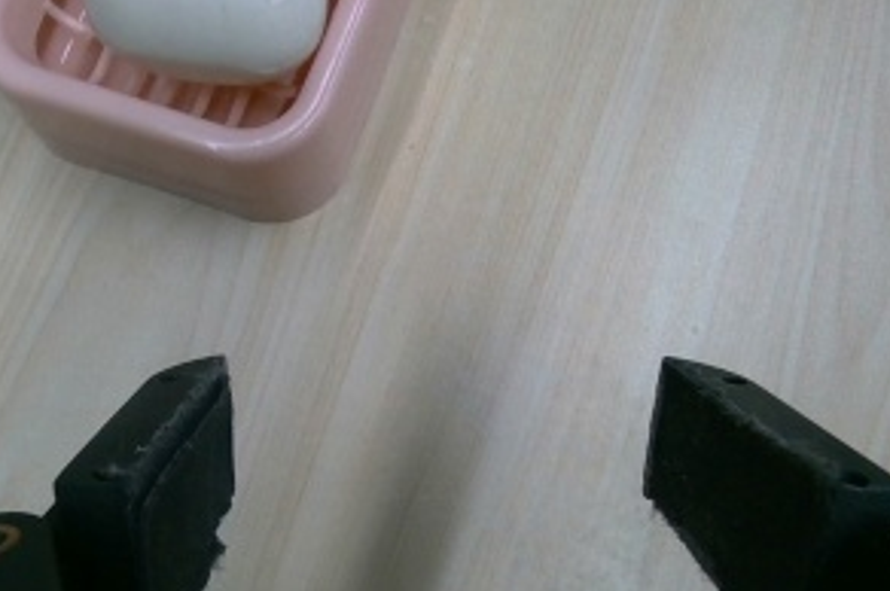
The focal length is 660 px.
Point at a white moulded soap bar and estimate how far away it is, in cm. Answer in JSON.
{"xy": [214, 38], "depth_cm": 13.2}
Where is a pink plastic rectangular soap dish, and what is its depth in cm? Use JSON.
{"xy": [242, 147], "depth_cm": 13.7}
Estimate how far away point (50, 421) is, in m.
0.161
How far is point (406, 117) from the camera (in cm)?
17.3
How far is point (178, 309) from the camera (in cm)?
16.5
